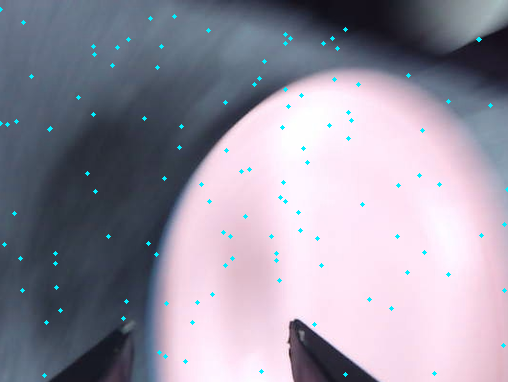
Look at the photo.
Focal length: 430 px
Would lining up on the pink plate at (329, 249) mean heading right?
Yes.
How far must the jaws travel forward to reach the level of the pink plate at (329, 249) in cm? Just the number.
9.0
